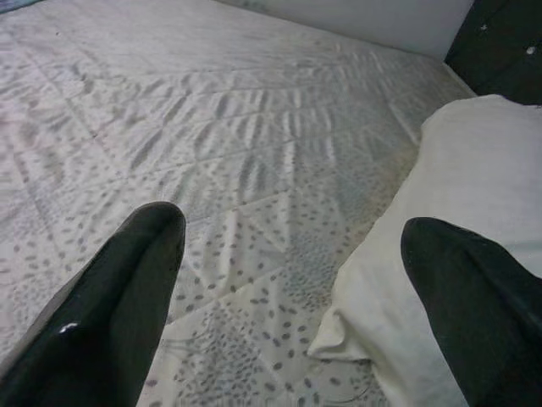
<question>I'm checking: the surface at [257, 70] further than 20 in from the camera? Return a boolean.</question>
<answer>true</answer>
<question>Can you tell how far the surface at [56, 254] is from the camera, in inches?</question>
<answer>12.8 in</answer>
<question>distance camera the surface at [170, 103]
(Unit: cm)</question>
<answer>59.3 cm</answer>
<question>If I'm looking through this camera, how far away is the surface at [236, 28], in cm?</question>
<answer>102.0 cm</answer>
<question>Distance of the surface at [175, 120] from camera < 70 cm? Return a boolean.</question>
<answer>true</answer>
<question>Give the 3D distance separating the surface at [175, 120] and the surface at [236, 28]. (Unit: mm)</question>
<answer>606 mm</answer>
